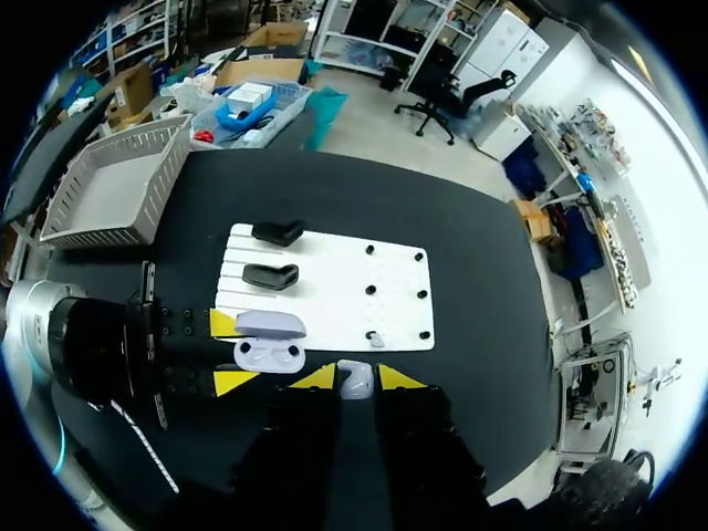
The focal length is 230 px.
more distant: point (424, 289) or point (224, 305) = point (424, 289)
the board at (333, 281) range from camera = 305 mm
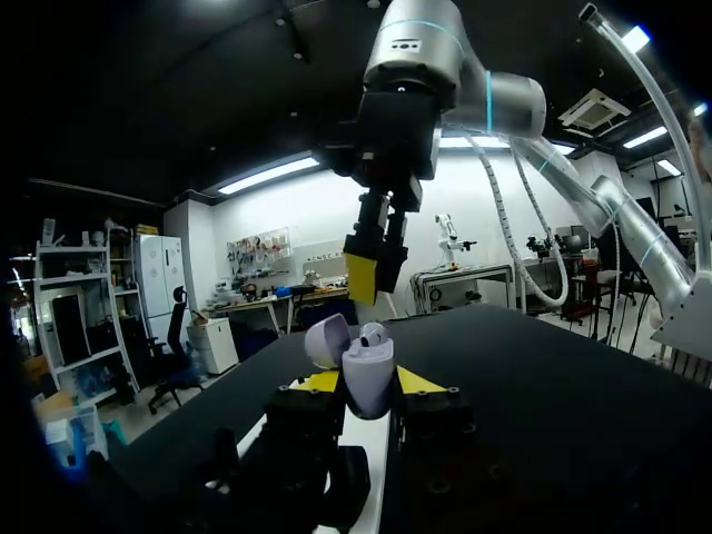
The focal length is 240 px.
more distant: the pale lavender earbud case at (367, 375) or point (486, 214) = point (486, 214)
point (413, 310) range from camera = 3008 mm
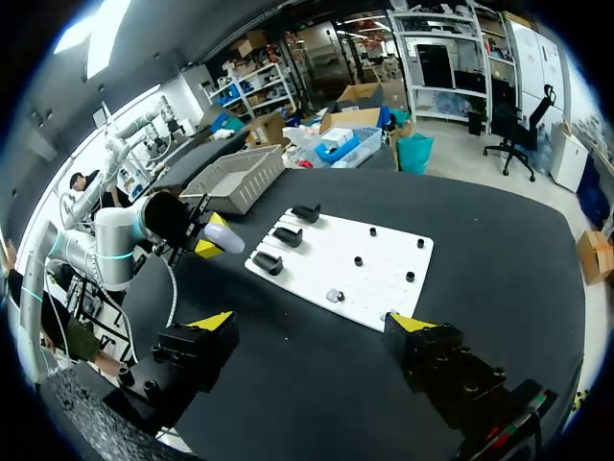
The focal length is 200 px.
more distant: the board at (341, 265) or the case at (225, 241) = the board
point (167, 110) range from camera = 939 mm
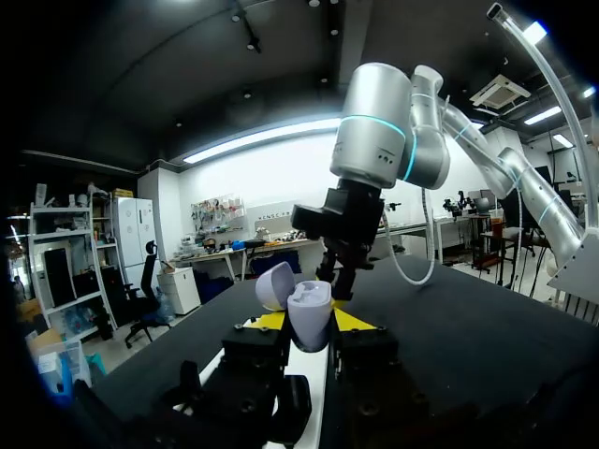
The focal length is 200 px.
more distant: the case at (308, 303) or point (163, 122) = point (163, 122)
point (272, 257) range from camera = 2796 mm
